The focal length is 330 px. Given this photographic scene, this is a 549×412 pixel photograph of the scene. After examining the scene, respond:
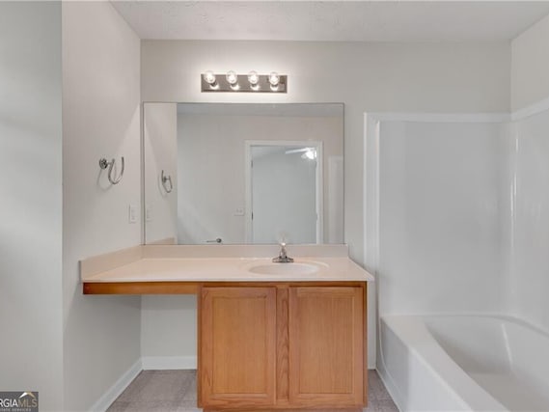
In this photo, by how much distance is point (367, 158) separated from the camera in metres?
2.30

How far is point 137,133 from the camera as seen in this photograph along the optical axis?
7.55 ft

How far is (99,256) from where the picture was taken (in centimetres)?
183

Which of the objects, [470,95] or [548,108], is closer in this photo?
[548,108]

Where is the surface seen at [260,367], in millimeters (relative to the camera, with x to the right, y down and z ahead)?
(-74, 848, 1720)

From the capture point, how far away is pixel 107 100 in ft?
6.33

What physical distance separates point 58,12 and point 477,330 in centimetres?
297

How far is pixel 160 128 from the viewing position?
2378 mm

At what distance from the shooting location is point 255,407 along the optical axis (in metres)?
1.73

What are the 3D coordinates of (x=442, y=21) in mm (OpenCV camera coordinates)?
(1066, -1168, 2032)

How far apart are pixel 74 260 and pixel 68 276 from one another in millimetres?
80

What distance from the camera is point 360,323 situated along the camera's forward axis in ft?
5.56

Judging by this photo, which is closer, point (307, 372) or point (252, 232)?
point (307, 372)

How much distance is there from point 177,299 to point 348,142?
1.68 m

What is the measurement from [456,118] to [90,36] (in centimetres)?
233

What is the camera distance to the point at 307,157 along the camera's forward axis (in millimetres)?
2347

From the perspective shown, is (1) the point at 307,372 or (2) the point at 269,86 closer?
(1) the point at 307,372

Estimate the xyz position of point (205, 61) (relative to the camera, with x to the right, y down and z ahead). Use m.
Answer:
(-0.48, -1.03, 2.33)

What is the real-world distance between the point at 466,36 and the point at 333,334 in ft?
7.09

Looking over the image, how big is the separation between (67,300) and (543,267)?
2694mm

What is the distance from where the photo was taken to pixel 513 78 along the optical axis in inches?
88.3
